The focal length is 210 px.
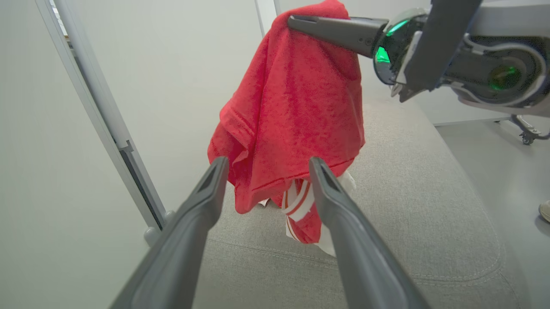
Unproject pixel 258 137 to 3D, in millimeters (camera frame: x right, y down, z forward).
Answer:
(-16, -10, 192)

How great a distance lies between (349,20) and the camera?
6.15 inches

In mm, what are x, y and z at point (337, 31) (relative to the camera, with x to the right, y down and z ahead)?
(48, -92, 163)

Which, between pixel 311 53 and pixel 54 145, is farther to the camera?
pixel 54 145

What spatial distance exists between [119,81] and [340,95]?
0.62 meters

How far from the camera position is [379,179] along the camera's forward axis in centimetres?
37.8

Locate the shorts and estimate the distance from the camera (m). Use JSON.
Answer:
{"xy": [297, 99], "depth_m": 0.186}

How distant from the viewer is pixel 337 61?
181mm

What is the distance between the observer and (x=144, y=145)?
2.018ft

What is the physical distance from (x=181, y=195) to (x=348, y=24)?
0.74 meters

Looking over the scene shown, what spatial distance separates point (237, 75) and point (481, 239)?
1037mm

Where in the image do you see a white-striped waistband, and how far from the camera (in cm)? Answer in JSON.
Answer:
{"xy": [300, 201], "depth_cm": 20.3}

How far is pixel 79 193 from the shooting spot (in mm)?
467

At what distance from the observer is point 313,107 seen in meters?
0.18

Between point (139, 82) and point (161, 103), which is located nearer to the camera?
point (139, 82)

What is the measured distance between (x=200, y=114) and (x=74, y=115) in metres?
0.40

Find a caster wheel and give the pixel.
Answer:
[526, 139]

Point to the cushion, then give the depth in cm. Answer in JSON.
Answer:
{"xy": [429, 193], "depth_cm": 32.6}

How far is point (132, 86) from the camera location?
1.930 feet

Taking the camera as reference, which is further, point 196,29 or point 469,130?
point 469,130

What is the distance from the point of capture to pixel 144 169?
61.3cm
